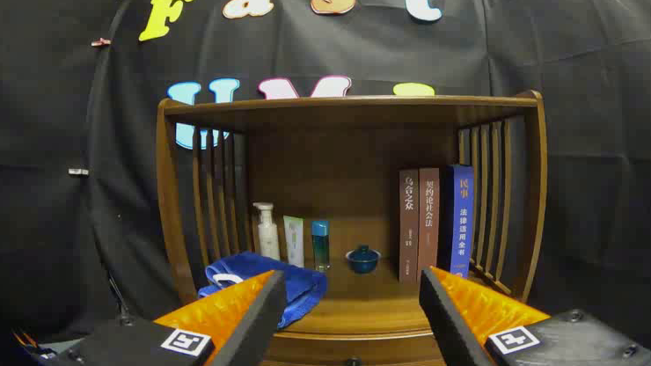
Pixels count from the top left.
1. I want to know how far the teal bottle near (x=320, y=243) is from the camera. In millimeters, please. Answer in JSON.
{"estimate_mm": 619}
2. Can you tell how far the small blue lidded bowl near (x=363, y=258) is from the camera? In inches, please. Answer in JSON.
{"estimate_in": 23.5}
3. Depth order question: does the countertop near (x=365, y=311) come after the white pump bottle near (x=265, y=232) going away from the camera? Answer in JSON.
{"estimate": false}
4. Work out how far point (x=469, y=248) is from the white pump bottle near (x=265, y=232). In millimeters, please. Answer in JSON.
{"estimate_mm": 426}
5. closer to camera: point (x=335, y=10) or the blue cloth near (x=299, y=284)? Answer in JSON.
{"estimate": "blue cloth near (x=299, y=284)"}
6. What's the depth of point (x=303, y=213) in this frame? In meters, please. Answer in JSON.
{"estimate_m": 0.710}
